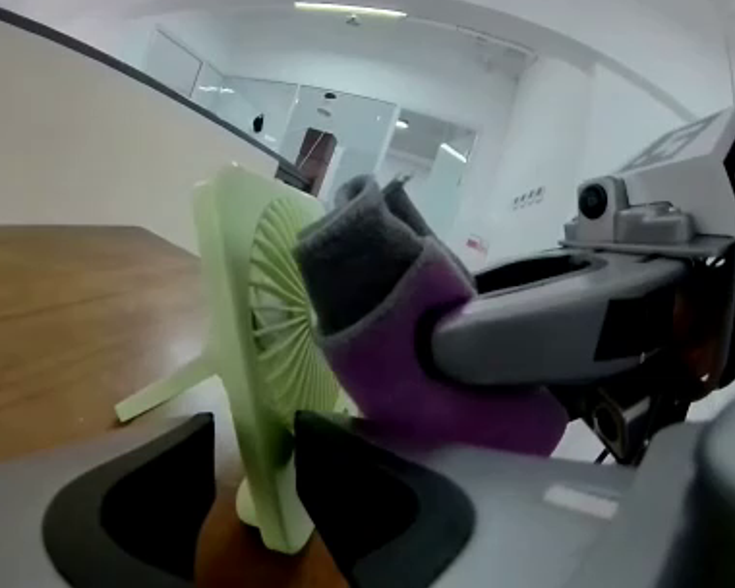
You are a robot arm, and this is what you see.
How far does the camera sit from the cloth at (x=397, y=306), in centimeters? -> It's 8.7 cm away.
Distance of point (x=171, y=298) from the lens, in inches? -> It's about 10.2 in away.
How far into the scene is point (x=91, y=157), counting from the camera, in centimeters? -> It's 27.2 cm away.
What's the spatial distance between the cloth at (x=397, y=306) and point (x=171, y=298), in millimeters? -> The distance is about 274 mm.
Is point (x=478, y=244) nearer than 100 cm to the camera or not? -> No.
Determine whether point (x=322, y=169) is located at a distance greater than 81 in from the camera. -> No.
